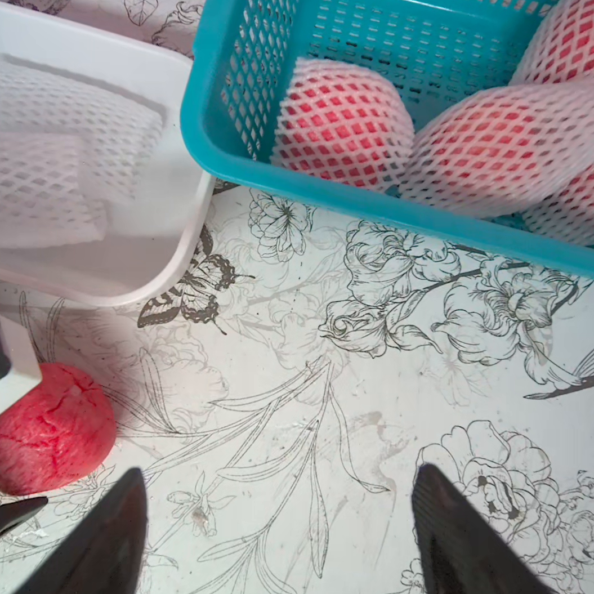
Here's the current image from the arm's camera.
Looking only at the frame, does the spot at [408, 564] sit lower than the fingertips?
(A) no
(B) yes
B
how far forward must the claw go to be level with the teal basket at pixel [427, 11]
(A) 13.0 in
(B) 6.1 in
A
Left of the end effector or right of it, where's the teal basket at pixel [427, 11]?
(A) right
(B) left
A
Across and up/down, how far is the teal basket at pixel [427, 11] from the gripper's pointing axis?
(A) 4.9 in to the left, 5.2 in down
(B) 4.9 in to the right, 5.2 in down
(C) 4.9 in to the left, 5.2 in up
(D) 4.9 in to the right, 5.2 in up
D
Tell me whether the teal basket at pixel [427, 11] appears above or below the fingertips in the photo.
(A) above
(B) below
A
